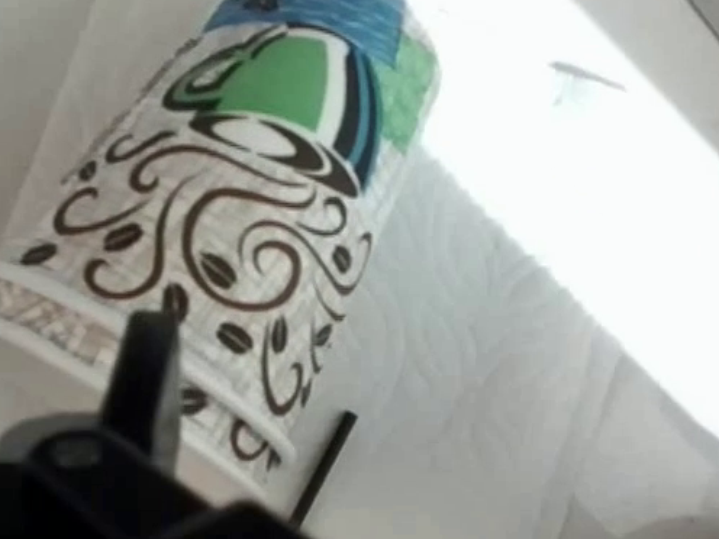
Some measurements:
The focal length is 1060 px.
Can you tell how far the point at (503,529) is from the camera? Around 32.8 centimeters
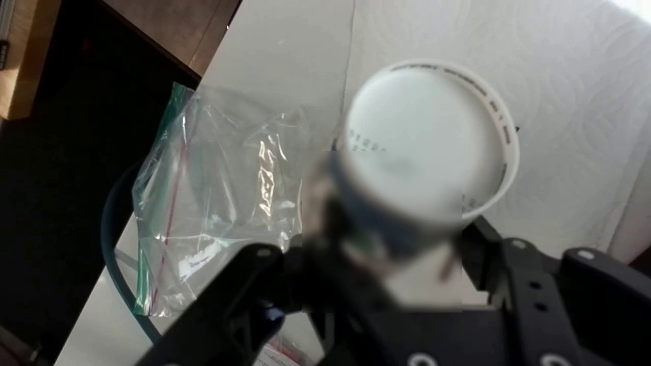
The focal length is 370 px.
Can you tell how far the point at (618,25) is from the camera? Around 20.7 centimeters
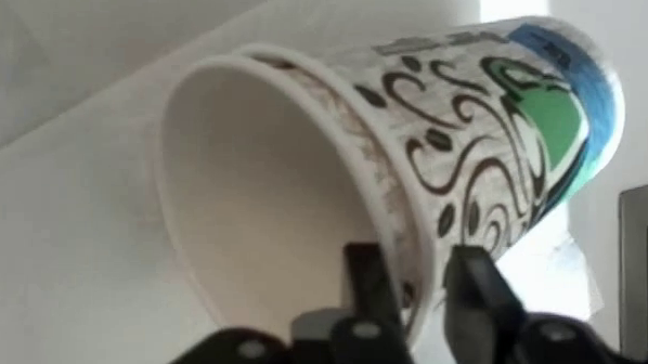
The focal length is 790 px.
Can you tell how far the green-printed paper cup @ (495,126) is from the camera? Around 19.1 centimeters
